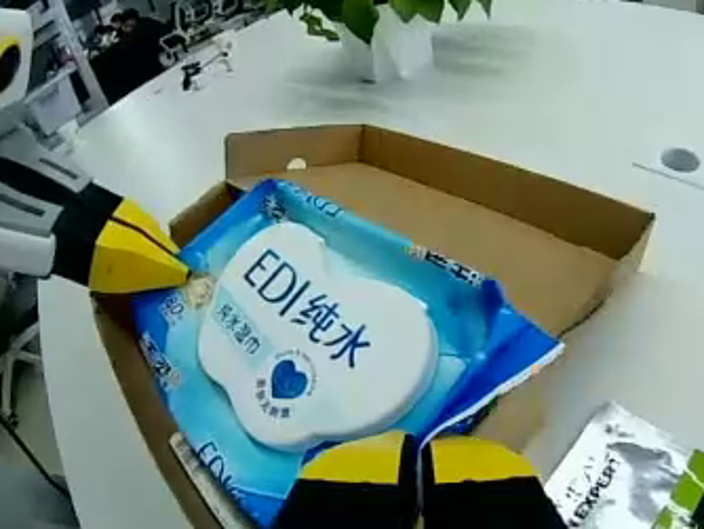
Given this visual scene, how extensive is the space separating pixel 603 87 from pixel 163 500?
2.063 feet

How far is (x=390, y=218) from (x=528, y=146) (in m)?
0.19

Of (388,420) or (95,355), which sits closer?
(388,420)

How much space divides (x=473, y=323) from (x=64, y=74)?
2.43m

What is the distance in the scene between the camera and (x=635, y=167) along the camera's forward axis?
344 millimetres

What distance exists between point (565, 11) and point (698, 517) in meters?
0.89

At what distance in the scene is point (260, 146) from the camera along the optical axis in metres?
0.38

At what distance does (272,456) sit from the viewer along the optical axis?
0.14 meters

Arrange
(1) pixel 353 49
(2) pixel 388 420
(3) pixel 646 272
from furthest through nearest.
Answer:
(1) pixel 353 49 → (3) pixel 646 272 → (2) pixel 388 420

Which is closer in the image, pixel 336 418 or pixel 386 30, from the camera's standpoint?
pixel 336 418

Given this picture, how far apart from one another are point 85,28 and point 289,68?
20.262 ft

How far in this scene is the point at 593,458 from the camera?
19.9 centimetres

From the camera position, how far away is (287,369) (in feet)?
0.51

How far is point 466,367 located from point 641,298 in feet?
0.68

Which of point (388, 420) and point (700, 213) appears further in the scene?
point (700, 213)

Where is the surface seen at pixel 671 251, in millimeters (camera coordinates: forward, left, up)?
(270, -237, 7)

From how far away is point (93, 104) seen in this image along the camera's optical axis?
182.3 centimetres

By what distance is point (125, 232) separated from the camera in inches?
7.24

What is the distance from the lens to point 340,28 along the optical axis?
24.11 inches

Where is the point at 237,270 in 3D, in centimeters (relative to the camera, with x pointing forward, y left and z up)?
(19.5, 5.2, -0.3)

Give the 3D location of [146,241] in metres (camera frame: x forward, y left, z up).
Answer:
(0.191, 0.096, 0.009)

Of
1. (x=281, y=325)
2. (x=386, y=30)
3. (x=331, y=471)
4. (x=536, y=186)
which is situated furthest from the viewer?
(x=386, y=30)

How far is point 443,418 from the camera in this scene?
0.12 m
